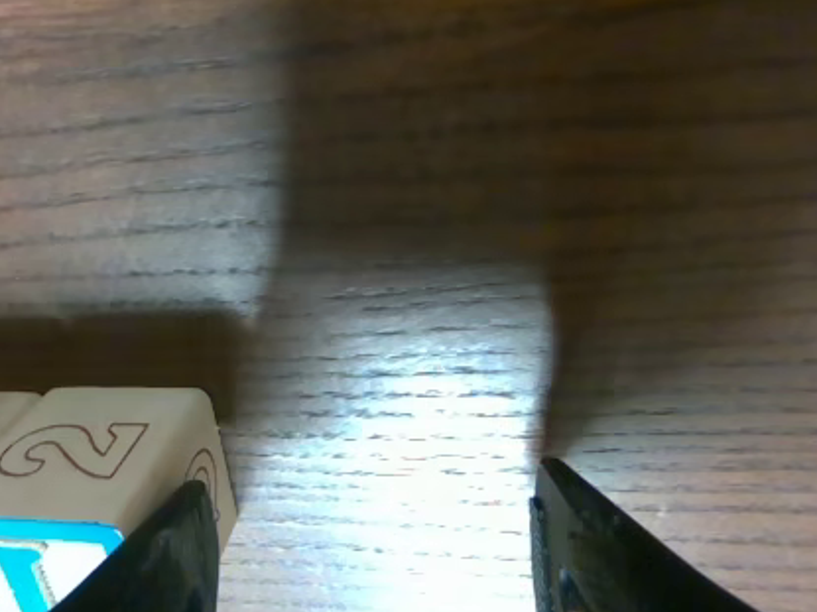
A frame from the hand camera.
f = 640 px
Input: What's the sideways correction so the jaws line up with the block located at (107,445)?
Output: 1.5 inches left
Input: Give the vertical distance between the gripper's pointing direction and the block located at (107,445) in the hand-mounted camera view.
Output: 0.4 inches up
